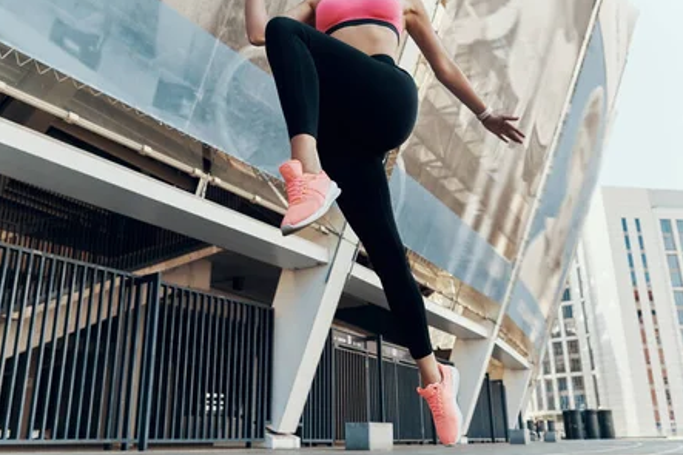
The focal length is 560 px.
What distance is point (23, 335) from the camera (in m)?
10.2

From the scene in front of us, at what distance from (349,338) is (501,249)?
537 cm

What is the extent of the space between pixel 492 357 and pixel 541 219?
24.3ft

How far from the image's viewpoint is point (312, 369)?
11107 mm

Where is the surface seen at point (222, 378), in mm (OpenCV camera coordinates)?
(-2201, 2791, 10401)

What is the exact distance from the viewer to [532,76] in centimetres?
1487

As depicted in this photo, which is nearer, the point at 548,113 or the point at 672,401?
the point at 548,113

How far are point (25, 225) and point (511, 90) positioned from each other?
12.7m

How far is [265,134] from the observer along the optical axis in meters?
8.76

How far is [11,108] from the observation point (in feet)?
35.6

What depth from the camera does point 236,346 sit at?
10628 mm

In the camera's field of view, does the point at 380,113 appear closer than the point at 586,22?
Yes

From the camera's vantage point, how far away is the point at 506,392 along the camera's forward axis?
82.9 ft

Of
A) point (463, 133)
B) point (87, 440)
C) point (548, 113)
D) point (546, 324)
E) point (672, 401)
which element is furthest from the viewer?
point (672, 401)

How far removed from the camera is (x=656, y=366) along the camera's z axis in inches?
2618

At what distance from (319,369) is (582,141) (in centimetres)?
1319

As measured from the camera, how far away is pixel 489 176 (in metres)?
14.9

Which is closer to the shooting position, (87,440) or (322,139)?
(322,139)

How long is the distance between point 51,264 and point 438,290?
10.6m

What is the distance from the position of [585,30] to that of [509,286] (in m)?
7.97

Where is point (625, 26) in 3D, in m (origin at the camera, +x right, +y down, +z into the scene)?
(11.52, -8.16, 23.35)

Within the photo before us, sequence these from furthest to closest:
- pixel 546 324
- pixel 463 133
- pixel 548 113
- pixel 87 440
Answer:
1. pixel 546 324
2. pixel 548 113
3. pixel 463 133
4. pixel 87 440

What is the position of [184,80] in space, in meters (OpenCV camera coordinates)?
(-2.22, -2.07, 7.86)
